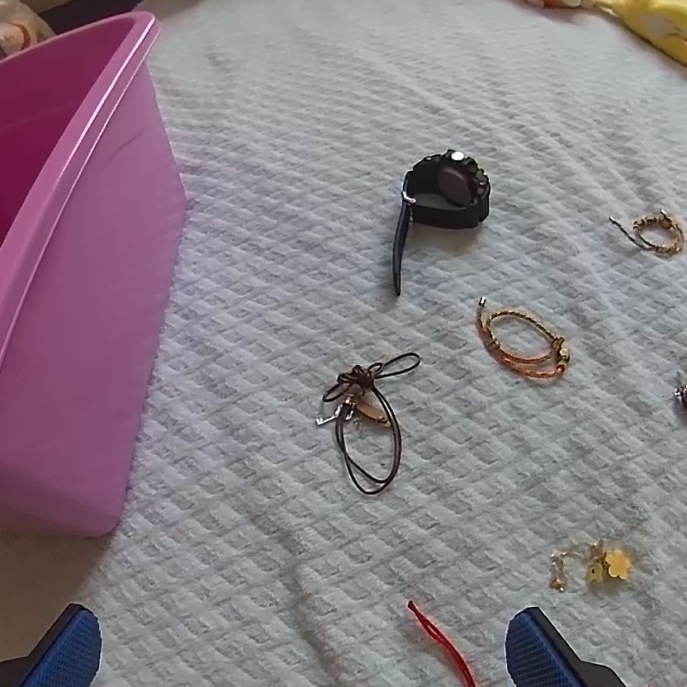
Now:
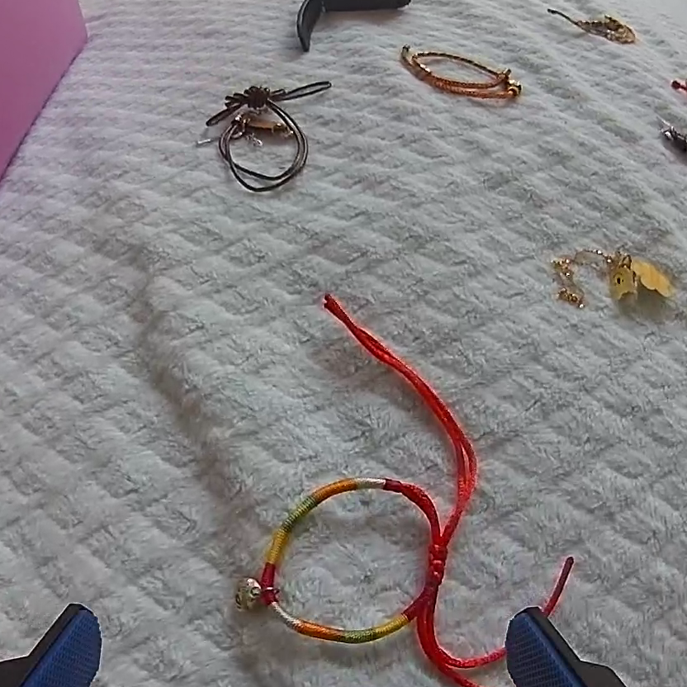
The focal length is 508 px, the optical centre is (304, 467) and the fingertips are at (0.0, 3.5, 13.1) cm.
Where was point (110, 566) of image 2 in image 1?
out of view
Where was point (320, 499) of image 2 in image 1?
out of view
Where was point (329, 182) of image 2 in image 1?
[415, 485]
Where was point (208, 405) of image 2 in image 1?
[339, 660]
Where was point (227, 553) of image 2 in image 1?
out of view
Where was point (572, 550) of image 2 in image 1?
out of view
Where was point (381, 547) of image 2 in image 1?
out of view
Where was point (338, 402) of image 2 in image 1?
[409, 657]
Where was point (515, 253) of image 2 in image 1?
[529, 551]
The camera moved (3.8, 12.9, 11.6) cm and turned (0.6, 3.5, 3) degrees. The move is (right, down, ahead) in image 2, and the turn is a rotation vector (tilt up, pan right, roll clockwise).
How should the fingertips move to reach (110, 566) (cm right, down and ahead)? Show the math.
In image 1: out of view, so can't triangulate
Depth by eye ≈ 14.6 cm
Right of the camera ≈ -6.0 cm
Down from the camera ≈ 3.1 cm
Offset = (right, down, depth) - fingertips = (-6.0, 3.1, 14.6) - (0.0, 3.5, 13.1) = (-6.0, -0.4, 1.5) cm
Would the fingertips close on that exact spot? no
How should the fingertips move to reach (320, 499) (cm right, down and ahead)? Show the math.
In image 1: out of view, so can't triangulate
Depth by eye ≈ 14.0 cm
Right of the camera = (x - centre x) × depth / focal length = (320 - 304) × 14.0 / 508 = 0.4 cm
Down from the camera = (y - centre y) × depth / focal length = (499 - 467) × 14.0 / 508 = 0.9 cm
Offset = (right, down, depth) - fingertips = (0.4, 0.9, 14.0) - (0.0, 3.5, 13.1) = (0.4, -2.6, 0.9) cm
Would the fingertips close on that exact spot? no
